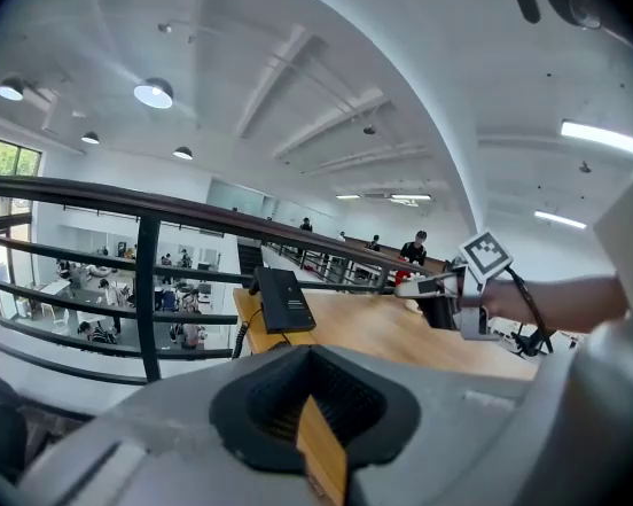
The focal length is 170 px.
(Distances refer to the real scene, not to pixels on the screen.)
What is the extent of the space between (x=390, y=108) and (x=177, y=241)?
250.76 inches

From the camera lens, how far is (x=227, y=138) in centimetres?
445.3

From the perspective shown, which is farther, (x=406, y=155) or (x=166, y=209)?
(x=406, y=155)

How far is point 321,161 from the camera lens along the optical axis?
5.194 m

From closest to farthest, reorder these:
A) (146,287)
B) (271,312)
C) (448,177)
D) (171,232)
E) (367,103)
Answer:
(271,312) → (146,287) → (448,177) → (367,103) → (171,232)

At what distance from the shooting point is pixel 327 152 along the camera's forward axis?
4.539 m

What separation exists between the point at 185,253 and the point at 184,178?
248.0 centimetres

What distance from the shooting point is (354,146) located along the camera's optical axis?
392.1cm

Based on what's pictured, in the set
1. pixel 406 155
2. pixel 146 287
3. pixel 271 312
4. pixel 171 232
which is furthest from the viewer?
pixel 171 232

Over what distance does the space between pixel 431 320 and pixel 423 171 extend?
15.788 feet

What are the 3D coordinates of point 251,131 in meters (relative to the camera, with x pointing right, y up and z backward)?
(-1.827, 3.575, -4.262)

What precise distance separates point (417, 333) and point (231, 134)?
247.77 inches

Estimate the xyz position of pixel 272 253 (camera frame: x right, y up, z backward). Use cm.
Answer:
(-143.8, 0.0, -553.6)

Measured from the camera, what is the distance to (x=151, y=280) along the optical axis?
16.72 inches

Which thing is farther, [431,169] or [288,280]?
[431,169]

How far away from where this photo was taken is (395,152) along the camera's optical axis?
3.454 metres

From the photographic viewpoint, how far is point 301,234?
0.664 meters

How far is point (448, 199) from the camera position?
4274 mm

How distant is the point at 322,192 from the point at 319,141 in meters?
2.487

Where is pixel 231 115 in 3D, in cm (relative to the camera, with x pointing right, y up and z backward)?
(-216.4, 364.7, -354.2)

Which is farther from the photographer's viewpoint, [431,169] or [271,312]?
[431,169]

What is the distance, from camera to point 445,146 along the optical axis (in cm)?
128.5

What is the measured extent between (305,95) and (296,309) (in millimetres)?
3924
